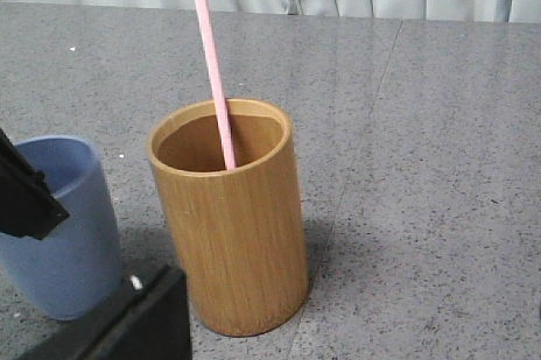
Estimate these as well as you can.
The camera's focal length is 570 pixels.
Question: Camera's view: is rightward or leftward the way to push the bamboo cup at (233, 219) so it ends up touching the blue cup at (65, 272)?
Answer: leftward

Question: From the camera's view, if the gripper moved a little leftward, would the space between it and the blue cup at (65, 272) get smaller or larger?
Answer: smaller

